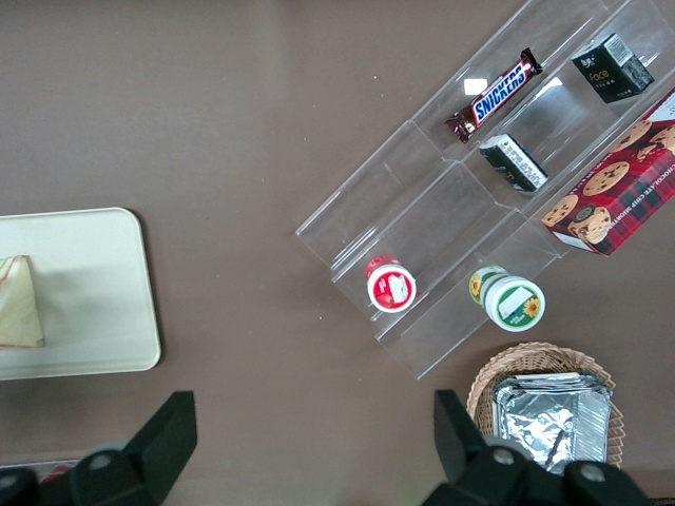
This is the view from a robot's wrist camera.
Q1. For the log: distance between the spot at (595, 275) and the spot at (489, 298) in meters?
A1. 0.313

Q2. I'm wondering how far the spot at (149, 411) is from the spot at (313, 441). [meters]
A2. 0.272

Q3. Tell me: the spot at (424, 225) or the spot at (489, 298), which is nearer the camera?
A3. spot at (489, 298)

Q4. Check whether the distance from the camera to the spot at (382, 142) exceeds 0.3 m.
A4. yes

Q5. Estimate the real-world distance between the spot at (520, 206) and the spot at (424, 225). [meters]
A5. 0.132

